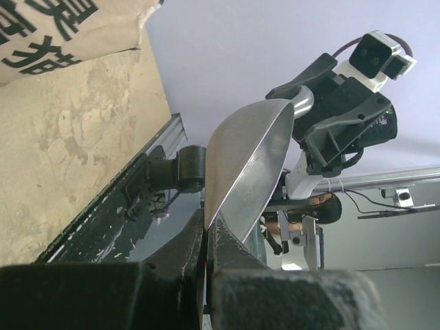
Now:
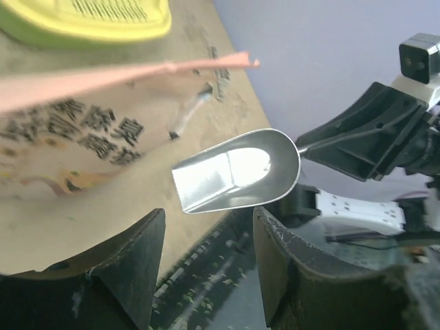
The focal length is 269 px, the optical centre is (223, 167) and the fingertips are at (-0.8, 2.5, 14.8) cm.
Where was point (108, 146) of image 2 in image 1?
[13, 23]
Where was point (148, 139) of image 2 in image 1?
[98, 36]
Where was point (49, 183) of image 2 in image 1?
out of view
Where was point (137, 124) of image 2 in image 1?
[88, 2]
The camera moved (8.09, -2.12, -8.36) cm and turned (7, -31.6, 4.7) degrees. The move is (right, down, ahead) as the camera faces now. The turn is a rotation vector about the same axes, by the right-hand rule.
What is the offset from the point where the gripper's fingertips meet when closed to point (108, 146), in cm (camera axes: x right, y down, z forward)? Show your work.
In image 1: (13, 23)
Lens distortion: small
Without the rotation = (13, 23) rotated by (-7, 31.6, -4.7) degrees = (191, 96)
Shift in x = 191 - 108 = 83 px
Pixels from centre = 191 - 223 = -32 px
Depth = (focal length * move right - pixels from centre * move ahead) / shift = (269 * 8.09 - (-32) * (-8.36)) / 83 = (2176.21 - 267.52) / 83 = 1908.69 / 83 = 23.0 cm
Right of the camera = (x - centre x) * depth / focal length = (108 - 223) * 23.0 / 269 = -9.8 cm
Down from the camera = (y - centre y) * depth / focal length = (146 - 167) * 23.0 / 269 = -1.8 cm
From the fingertips = (right, down, depth) - fingertips = (-9.8, -1.8, 23.0) - (-0.8, 2.5, 14.8) = (-9.0, -4.3, 8.2) cm
Between the fingers? no
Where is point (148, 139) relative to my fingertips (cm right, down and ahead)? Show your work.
In image 1: (98, 36)
Lens distortion: small
Without the rotation = (98, 36) rotated by (-7, 31.6, -4.7) degrees = (249, 88)
Shift in x = 249 - 148 = 101 px
Pixels from centre = 249 - 223 = 26 px
Depth = (focal length * move right - pixels from centre * move ahead) / shift = (269 * 8.09 - 26 * (-8.36)) / 101 = (2176.21 - (-217.36)) / 101 = 2393.57 / 101 = 23.7 cm
Right of the camera = (x - centre x) * depth / focal length = (148 - 223) * 23.7 / 269 = -6.6 cm
Down from the camera = (y - centre y) * depth / focal length = (139 - 167) * 23.7 / 269 = -2.5 cm
From the fingertips = (right, down, depth) - fingertips = (-6.6, -2.5, 23.7) - (-0.8, 2.5, 14.8) = (-5.8, -5.0, 8.9) cm
Between the fingers? no
